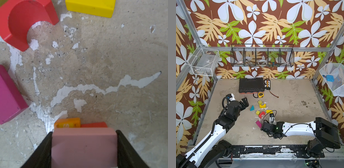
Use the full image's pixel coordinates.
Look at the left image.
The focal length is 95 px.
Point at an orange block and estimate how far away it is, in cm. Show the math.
Pixel: (67, 123)
Edge pixels: (54, 124), (80, 122)
Apparent size = √((80 - 54)² + (124 - 122)²) = 26 px
True size ≈ 2.9 cm
Distance from the camera = focal length × true size / apparent size = 95 × 2.9 / 26 = 10.6 cm
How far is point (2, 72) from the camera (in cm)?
11.0
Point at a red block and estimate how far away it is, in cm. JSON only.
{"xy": [93, 124], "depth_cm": 11.5}
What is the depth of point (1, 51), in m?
0.122
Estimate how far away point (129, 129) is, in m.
0.116
